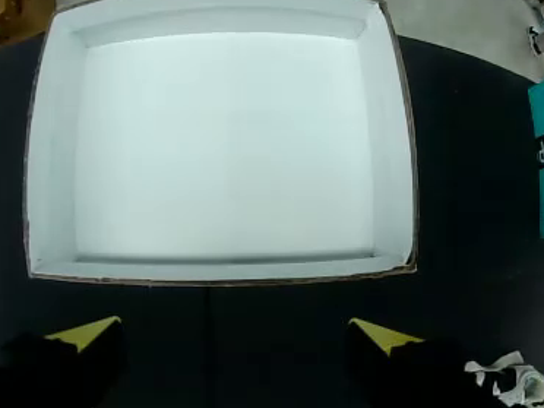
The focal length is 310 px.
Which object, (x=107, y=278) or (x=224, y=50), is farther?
(x=224, y=50)

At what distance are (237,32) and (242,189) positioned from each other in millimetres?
206

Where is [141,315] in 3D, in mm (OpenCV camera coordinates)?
(-157, 136, 335)

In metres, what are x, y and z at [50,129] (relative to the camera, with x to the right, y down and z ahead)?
(-0.239, -0.086, 0.267)

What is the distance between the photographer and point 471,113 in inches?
15.67

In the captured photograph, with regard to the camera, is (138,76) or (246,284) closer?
(246,284)

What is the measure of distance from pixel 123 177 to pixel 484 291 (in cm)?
55.3

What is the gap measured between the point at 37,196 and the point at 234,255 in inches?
9.02

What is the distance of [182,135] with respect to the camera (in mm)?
346

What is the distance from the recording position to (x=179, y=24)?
0.32m

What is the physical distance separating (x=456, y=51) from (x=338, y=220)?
361mm

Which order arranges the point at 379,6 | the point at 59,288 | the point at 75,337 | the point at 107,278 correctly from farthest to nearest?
the point at 59,288 → the point at 379,6 → the point at 107,278 → the point at 75,337

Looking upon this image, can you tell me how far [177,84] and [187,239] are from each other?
0.19 meters

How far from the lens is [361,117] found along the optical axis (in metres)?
0.37

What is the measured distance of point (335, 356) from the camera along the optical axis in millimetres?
363

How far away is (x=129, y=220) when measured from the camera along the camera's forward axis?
1.100 ft

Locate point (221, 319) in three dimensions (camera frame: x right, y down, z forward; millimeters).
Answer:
(-58, 138, 347)

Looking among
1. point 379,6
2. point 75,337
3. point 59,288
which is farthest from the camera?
point 59,288

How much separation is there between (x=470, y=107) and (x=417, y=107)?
113 mm

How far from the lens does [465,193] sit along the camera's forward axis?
39.2 centimetres

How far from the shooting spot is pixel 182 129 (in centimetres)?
34.6

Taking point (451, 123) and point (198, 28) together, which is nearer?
point (198, 28)

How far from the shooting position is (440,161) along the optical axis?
0.39 m
